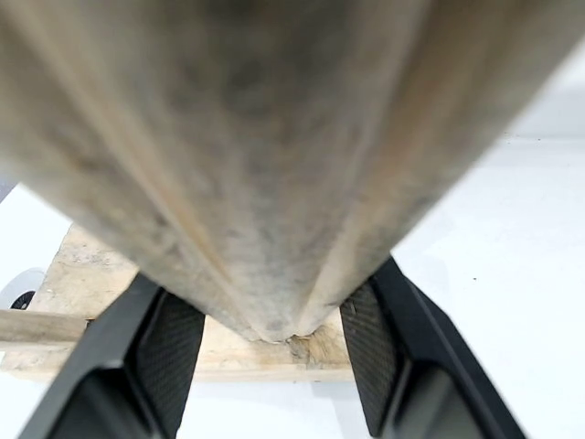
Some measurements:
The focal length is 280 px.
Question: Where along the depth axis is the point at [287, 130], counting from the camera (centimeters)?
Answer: 3.4

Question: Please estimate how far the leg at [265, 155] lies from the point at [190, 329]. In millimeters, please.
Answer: 57

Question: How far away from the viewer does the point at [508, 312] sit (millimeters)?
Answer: 147

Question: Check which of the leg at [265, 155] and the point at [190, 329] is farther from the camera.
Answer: point at [190, 329]

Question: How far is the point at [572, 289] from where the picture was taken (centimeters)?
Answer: 14.6

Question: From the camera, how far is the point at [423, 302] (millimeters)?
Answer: 62

